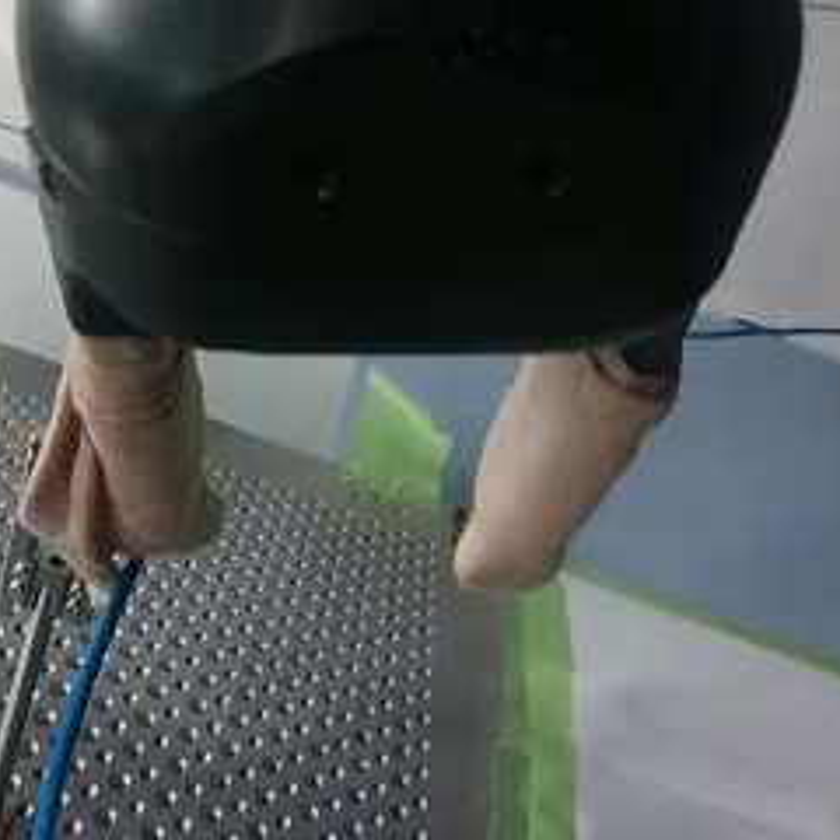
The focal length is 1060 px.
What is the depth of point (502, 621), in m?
0.648
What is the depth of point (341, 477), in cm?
74.2
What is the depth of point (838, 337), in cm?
131.8
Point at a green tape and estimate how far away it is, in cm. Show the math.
Location: (397, 453)
Opposite edges: (353, 428), (449, 449)
Size in the image = √((449 - 353)² + (449 - 428)²) = 98 px
True size ≈ 7.3 cm
Distance = focal length × true size / size in the image = 1060 × 7.3 / 98 = 79.0 cm
